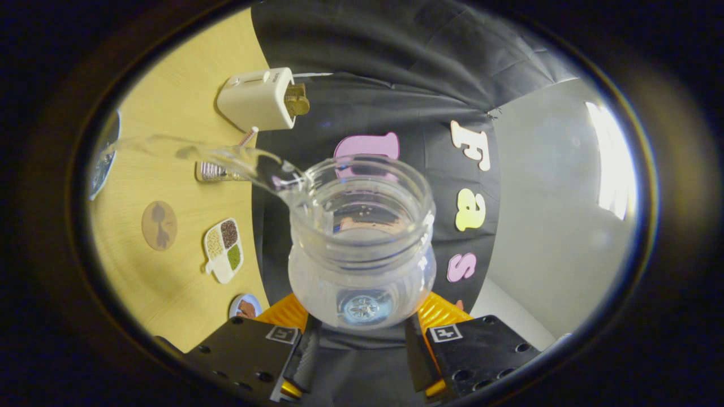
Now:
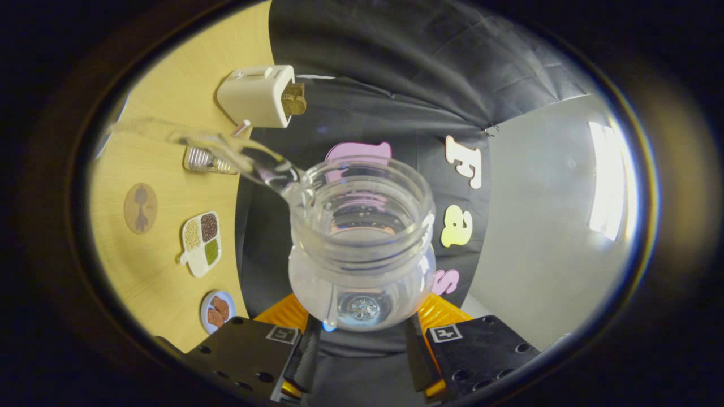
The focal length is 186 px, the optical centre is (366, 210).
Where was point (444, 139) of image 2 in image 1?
[449, 125]
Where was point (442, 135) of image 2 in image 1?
[446, 121]
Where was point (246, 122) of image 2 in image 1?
[255, 128]
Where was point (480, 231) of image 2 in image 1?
[493, 213]
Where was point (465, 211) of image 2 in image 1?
[477, 193]
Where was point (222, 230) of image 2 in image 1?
[241, 235]
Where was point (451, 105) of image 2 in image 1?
[451, 91]
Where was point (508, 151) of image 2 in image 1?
[513, 133]
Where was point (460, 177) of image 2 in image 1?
[468, 161]
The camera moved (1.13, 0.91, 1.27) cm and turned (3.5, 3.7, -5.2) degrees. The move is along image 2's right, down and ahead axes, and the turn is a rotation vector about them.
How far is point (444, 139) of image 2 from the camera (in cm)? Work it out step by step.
Match in image 1: (449, 125)
Lens distortion: too large to triangulate
Estimated depth ≈ 96.7 cm
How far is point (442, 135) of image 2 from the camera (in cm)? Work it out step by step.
Match in image 1: (446, 121)
Lens distortion: too large to triangulate
Estimated depth ≈ 96.8 cm
